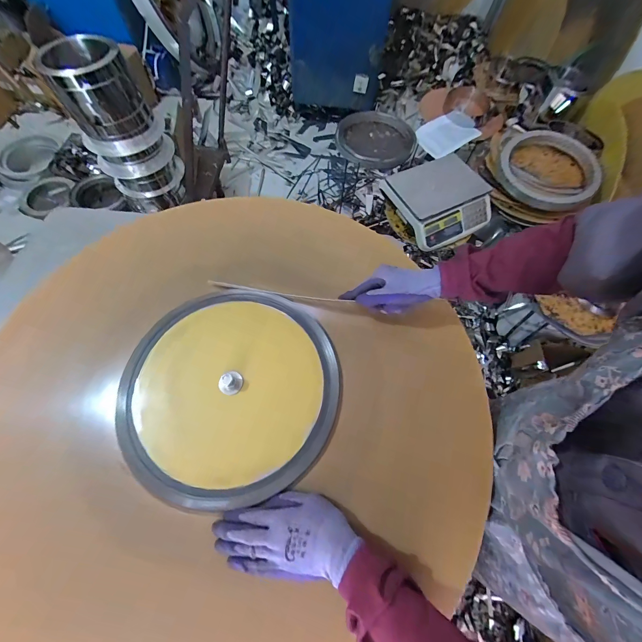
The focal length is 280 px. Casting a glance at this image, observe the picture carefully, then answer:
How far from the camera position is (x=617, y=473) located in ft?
0.611

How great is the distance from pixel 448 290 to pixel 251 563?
0.454 metres

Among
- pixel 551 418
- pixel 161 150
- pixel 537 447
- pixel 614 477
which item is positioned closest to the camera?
pixel 614 477

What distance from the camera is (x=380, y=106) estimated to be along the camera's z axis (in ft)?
7.592

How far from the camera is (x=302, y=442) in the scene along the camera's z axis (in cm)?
42.8

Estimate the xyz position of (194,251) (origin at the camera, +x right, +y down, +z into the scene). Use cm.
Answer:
(-27.9, -15.3, 61.6)

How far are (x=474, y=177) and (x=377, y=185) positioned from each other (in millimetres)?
834

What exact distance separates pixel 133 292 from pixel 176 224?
0.183 metres

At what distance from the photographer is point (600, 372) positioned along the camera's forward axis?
0.216 m

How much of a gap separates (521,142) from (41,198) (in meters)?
2.234

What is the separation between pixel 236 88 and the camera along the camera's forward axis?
2.190 m

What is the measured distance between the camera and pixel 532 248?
1.207 feet

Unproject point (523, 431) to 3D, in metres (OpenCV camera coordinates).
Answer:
(0.212, 0.115, 0.292)

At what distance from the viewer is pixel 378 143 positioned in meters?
1.264

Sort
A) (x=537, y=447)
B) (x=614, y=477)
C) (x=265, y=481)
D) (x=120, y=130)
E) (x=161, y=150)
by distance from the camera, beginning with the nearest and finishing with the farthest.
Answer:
1. (x=614, y=477)
2. (x=537, y=447)
3. (x=265, y=481)
4. (x=120, y=130)
5. (x=161, y=150)

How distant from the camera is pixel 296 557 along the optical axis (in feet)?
1.116

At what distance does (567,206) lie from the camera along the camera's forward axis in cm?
107.2

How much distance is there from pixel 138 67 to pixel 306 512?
265.4 cm

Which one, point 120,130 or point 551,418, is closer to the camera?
point 551,418

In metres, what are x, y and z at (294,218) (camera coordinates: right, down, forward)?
(-0.055, -0.211, 0.576)

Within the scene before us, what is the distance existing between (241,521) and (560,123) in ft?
5.984

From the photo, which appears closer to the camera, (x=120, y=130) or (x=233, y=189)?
(x=120, y=130)

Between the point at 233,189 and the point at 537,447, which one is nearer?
the point at 537,447
